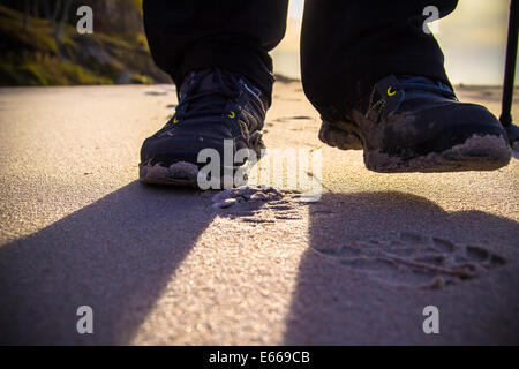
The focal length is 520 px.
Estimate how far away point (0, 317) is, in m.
0.484
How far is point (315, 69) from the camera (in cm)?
86.7
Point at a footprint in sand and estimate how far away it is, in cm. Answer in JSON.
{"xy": [415, 260], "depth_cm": 56.5}
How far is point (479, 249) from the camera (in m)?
0.582
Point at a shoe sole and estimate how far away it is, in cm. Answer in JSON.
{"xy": [430, 162], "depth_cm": 69.7}
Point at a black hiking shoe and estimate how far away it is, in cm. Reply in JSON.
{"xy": [421, 129], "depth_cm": 70.0}
